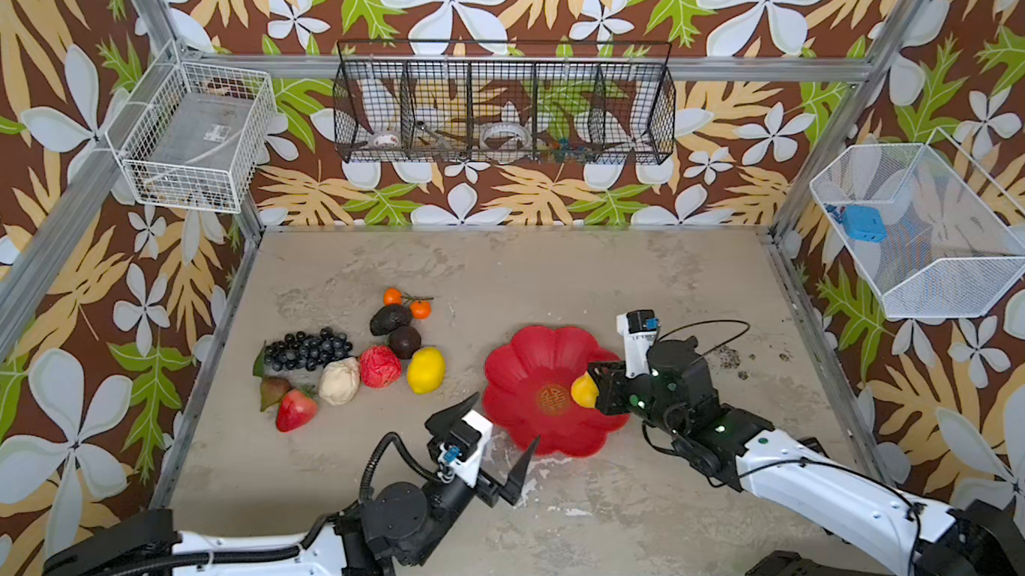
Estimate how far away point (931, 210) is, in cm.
83.3
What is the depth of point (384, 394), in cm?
96.4
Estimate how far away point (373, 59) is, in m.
0.93
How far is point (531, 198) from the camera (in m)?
1.20
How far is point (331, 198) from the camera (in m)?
1.20
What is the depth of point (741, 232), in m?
1.25
